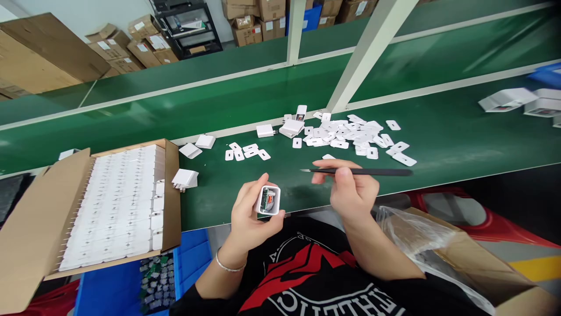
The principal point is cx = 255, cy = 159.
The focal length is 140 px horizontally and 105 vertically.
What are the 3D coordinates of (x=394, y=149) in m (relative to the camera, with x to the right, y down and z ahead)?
(0.385, -0.036, 0.386)

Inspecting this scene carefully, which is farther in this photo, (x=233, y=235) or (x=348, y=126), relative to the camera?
(x=348, y=126)

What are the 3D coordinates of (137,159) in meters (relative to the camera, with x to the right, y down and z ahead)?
(-0.361, 0.001, 0.423)

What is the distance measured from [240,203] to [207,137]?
34.5 centimetres

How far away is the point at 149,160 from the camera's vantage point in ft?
1.382

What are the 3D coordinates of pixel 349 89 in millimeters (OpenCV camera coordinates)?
(252, -250, 378)

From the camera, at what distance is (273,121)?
48.2 centimetres

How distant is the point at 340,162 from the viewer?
7.51 inches

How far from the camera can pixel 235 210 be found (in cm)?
21.1

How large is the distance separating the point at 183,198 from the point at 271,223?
12.29 inches

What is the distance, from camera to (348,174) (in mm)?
179

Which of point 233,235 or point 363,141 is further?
point 363,141

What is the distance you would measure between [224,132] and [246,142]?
0.103 m

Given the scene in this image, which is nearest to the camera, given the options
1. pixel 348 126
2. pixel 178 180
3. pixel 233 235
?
pixel 233 235

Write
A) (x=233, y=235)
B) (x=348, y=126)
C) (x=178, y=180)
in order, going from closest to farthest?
(x=233, y=235), (x=178, y=180), (x=348, y=126)

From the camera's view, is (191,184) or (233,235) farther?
(191,184)

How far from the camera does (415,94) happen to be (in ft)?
1.505

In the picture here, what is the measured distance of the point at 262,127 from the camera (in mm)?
454

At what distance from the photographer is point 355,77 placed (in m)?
0.340

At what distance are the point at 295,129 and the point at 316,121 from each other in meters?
0.122

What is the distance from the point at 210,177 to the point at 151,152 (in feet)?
0.702

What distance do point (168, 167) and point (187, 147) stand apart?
0.105 meters

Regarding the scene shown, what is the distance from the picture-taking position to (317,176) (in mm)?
214
